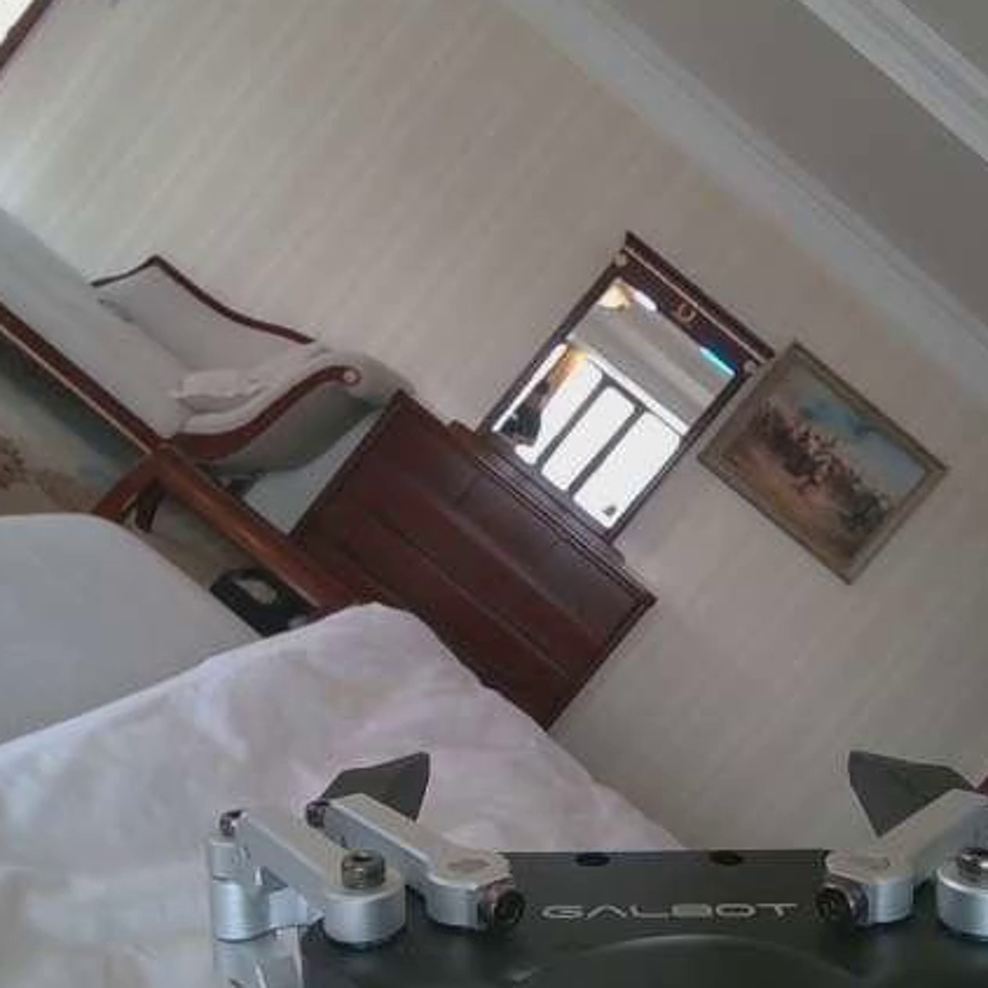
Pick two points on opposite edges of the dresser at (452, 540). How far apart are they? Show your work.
True size ≈ 114.3 cm
Opposite edges: (349, 460), (602, 656)
Size in pixels = √((602 − 349)² + (656 − 460)²) = 320 px
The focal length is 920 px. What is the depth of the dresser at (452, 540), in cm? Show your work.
Depth = focal length × true size ÷ size in pixels = 920 × 114.3 ÷ 320 = 328.6 cm
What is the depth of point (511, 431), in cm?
367.0
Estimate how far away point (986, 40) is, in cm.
242.2
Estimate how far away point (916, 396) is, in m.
3.683
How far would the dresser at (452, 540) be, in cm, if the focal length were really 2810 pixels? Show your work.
Depth = focal length × true size ÷ size in pixels = 2810 × 114.3 ÷ 320 = 1003.7 cm
